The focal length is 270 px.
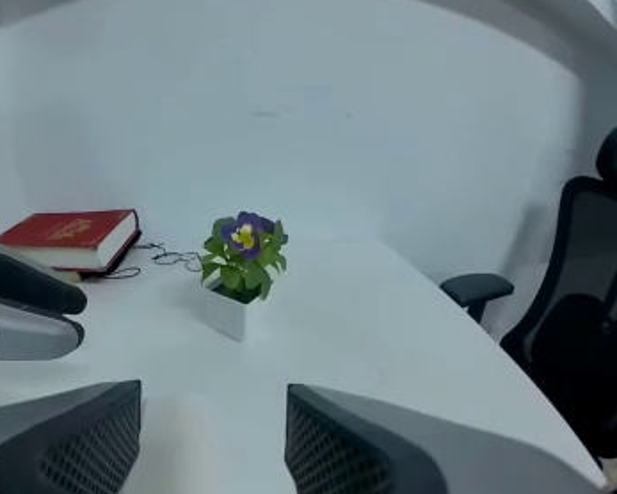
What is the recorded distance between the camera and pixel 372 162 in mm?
592

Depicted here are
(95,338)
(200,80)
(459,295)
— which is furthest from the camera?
(459,295)

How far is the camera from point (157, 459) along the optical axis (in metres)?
0.161

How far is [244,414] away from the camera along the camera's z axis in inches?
8.93

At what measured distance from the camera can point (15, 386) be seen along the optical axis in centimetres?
15.7

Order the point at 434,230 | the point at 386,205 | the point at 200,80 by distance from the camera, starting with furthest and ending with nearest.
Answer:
the point at 434,230
the point at 386,205
the point at 200,80

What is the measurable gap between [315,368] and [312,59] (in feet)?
1.730

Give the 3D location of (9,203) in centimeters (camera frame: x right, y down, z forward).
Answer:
(-61.2, -10.6, 33.3)

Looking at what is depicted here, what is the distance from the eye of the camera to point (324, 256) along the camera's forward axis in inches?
22.22

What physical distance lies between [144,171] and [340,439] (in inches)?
22.12

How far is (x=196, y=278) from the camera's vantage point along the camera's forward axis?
0.443m

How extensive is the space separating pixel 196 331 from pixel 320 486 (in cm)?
29.7

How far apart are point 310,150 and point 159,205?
0.337 meters

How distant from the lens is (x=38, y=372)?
7.35 inches

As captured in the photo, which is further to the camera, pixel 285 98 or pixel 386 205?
pixel 386 205

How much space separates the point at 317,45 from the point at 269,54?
9.5cm

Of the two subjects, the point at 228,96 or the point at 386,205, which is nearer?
the point at 228,96

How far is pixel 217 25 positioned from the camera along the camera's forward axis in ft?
1.315

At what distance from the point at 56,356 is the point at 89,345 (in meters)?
0.199

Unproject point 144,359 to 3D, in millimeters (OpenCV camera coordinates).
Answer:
(-185, 136, 259)

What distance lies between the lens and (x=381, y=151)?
0.588 meters

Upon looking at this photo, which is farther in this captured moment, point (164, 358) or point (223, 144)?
point (223, 144)

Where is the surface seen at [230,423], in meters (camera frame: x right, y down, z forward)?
(-0.063, 0.166, 0.214)
